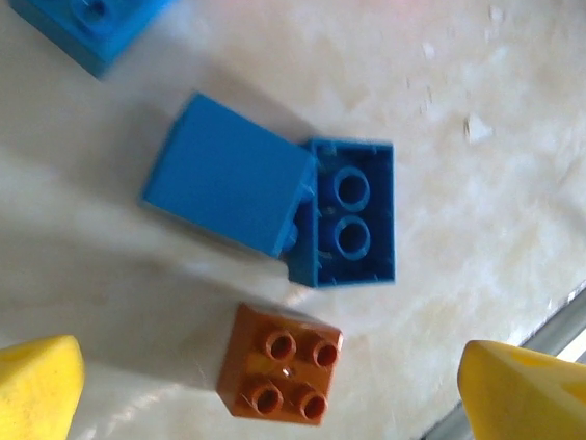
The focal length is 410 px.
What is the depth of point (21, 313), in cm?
11.8
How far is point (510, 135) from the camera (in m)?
0.192
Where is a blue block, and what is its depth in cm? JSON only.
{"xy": [227, 175], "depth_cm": 10.9}
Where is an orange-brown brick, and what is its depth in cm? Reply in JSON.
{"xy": [282, 355], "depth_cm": 12.3}
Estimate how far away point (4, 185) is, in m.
0.117
